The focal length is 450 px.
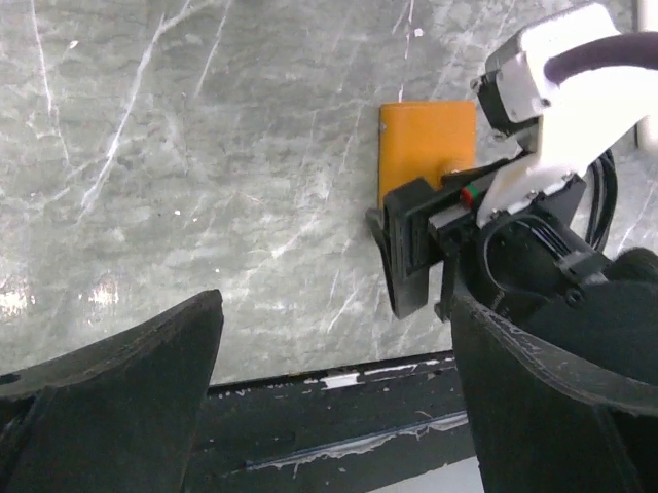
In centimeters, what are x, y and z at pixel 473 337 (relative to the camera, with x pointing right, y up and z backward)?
(3.9, -2.5, -11.8)

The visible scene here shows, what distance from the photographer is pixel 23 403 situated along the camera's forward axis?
0.206 feet

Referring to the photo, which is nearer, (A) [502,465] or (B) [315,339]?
(A) [502,465]

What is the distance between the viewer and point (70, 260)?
0.25 meters

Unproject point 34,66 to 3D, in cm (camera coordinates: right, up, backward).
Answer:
(-14.5, 8.9, -22.6)

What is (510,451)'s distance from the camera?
91 mm

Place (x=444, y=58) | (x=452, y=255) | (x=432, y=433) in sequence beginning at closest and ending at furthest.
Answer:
(x=452, y=255) < (x=444, y=58) < (x=432, y=433)

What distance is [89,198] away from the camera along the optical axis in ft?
0.82

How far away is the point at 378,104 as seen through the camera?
0.31 metres

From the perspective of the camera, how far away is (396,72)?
314mm

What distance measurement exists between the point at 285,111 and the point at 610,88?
18.9 cm

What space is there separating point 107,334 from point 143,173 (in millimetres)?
98

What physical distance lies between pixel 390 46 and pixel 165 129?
0.532ft

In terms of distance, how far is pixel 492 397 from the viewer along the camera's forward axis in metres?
0.10

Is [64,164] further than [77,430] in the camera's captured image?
Yes

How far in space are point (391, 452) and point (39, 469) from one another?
1.213 feet

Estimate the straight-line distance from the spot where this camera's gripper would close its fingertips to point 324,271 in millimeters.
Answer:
175

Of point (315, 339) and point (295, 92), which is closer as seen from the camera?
point (295, 92)

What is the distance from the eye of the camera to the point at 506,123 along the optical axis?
16.4 centimetres

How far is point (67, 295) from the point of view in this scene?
10.02 inches

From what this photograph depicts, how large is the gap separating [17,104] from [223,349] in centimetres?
18.0

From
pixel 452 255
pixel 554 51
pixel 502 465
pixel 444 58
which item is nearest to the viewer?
pixel 502 465

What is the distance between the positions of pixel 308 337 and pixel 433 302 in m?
0.12

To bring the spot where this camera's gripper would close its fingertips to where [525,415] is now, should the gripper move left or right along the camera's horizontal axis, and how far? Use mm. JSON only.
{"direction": "right", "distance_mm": 36}

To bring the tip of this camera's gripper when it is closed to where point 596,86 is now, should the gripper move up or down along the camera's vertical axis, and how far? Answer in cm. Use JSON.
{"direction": "up", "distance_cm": 7.3}

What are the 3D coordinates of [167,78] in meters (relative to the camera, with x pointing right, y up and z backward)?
(-0.090, 0.094, -0.252)

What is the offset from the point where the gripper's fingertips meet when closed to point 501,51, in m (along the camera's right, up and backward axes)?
(0.058, 0.087, -0.003)
